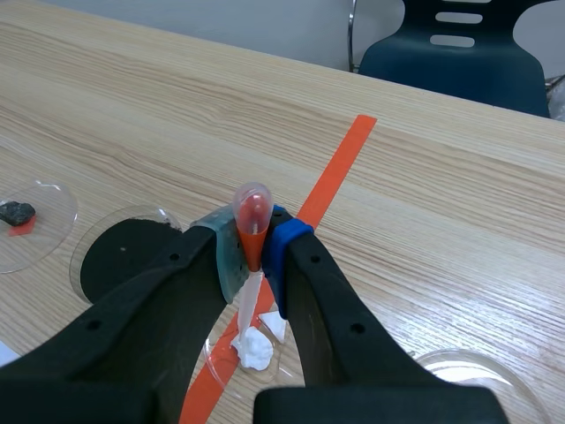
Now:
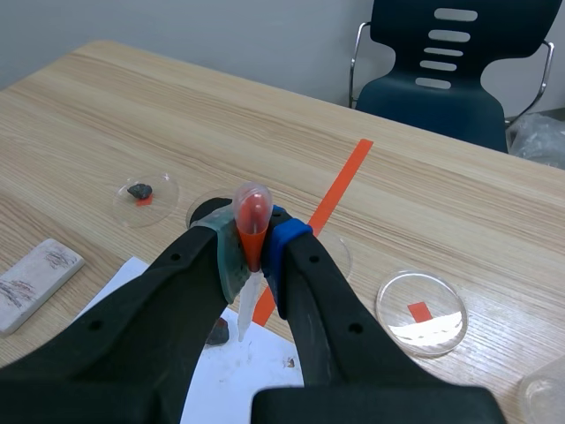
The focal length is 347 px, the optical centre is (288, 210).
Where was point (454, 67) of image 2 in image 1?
[479, 19]
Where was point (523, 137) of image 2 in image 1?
[559, 103]
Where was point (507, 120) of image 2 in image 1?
[547, 82]
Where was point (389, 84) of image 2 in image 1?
[399, 45]
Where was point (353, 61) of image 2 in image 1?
[351, 17]
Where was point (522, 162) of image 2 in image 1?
out of view
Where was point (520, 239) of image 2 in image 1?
out of view
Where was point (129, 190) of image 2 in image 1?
out of view
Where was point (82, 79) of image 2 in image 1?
out of view
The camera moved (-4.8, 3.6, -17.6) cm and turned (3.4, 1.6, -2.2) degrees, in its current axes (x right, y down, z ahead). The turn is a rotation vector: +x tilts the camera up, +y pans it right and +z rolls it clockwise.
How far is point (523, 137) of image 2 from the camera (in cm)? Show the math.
Same point in image 1: (559, 103)
Lens distortion: too large to triangulate
Depth by eye ≈ 141.3 cm
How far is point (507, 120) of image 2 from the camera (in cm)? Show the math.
Same point in image 1: (547, 82)
Lens distortion: small
Without the rotation = (547, 82) rotated by (-3.4, -1.6, 2.2) degrees = (532, 117)
Disparity in x = 532 - 507 = 25 px
Pixels from centre = 532 - 288 = 244 px
Depth = (focal length * move right - pixels from centre * move ahead) / disparity = (347 * (-4.8) - 244 * (-17.6)) / 25 = (-1665.6 - (-4294.4)) / 25 = 2628.8 / 25 = 105.2 cm
